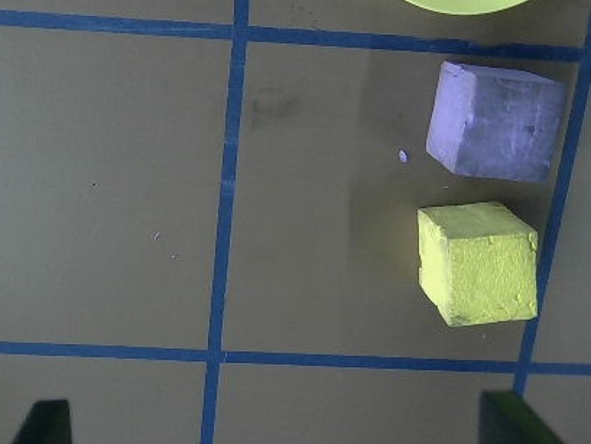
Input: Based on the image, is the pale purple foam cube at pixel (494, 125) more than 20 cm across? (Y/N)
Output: N.
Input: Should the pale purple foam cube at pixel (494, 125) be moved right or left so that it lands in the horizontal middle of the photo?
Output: Left.
